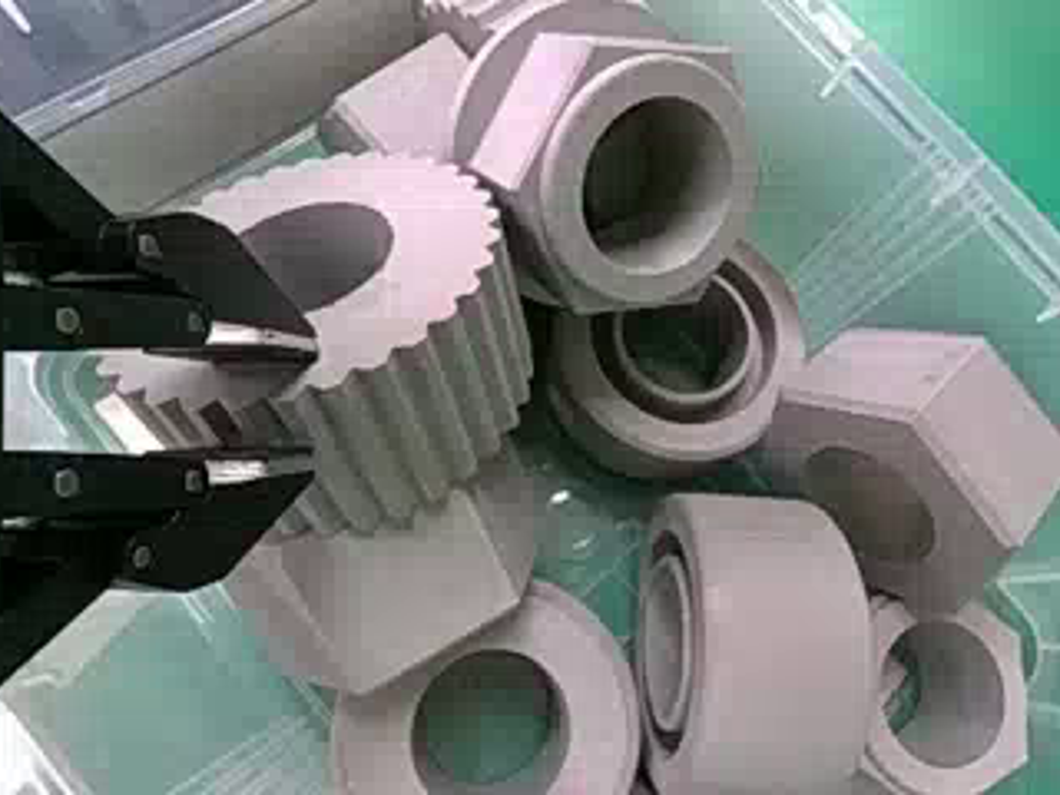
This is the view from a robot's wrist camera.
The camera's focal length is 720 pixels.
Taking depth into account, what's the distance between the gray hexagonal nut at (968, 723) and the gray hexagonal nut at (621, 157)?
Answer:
24.1 cm
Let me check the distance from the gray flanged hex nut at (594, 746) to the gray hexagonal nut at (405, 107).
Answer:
21.5 cm
